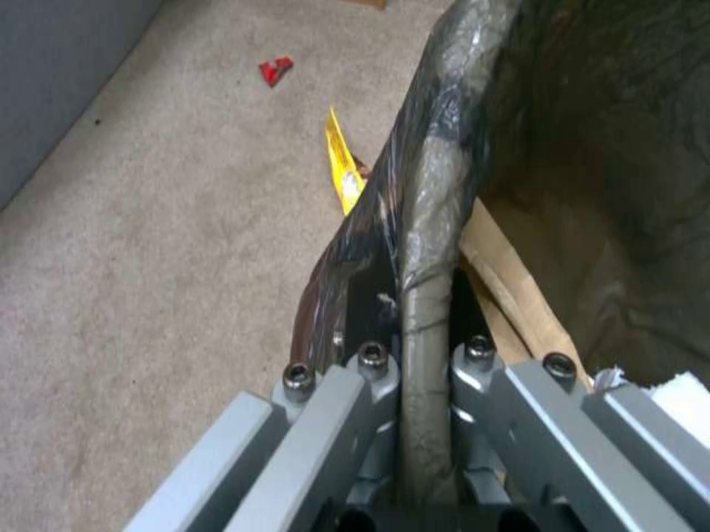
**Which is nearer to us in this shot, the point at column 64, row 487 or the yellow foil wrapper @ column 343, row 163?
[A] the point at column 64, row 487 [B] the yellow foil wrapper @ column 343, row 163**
A

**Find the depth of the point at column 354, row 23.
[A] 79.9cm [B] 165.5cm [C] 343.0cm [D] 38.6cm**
A

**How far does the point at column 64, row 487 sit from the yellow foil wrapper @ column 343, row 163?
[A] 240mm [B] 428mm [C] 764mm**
B

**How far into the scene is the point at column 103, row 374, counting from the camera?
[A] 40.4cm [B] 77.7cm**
A

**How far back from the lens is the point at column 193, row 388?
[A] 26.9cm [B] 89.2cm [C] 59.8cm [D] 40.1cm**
D

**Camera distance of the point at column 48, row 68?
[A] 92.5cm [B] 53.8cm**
B

